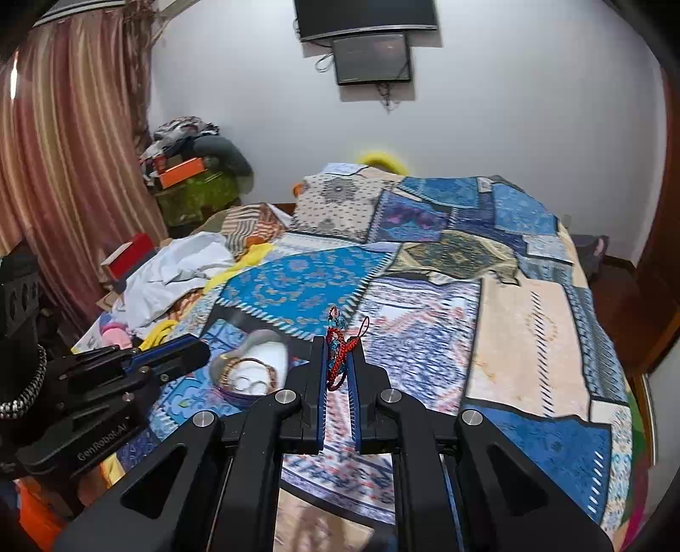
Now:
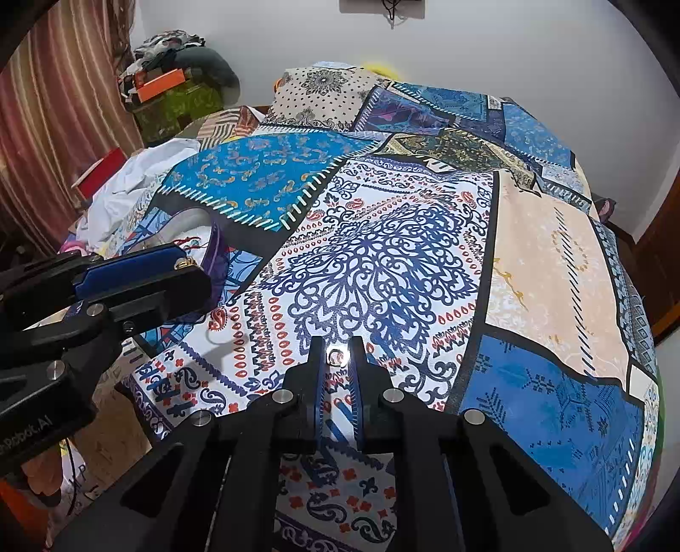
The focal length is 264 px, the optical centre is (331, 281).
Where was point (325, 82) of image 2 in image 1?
[340, 191]
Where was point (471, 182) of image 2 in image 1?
[461, 297]
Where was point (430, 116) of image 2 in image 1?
[430, 213]
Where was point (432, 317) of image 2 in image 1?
[436, 397]
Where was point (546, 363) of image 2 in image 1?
[508, 414]
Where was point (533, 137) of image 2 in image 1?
[519, 214]
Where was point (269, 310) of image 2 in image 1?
[340, 403]
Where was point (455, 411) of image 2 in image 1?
hidden
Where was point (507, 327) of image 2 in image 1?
[481, 397]
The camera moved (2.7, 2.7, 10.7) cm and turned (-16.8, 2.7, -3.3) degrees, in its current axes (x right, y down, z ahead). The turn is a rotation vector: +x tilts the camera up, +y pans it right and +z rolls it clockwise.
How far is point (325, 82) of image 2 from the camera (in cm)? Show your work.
In image 1: (340, 191)
Lens distortion: too large to triangulate
Estimated depth ≈ 47.0 cm
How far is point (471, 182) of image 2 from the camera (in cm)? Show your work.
In image 1: (461, 297)
Lens distortion: too large to triangulate
Estimated depth ≈ 19.6 cm
